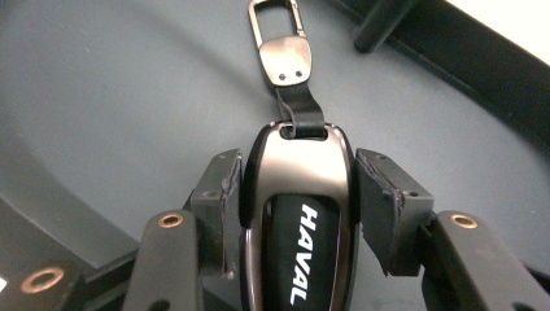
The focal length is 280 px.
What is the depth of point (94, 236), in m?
0.114
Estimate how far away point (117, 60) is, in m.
0.122
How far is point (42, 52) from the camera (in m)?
0.120
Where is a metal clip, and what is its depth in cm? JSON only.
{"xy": [286, 53], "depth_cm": 12.1}
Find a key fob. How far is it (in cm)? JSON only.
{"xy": [298, 210], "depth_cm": 8.5}
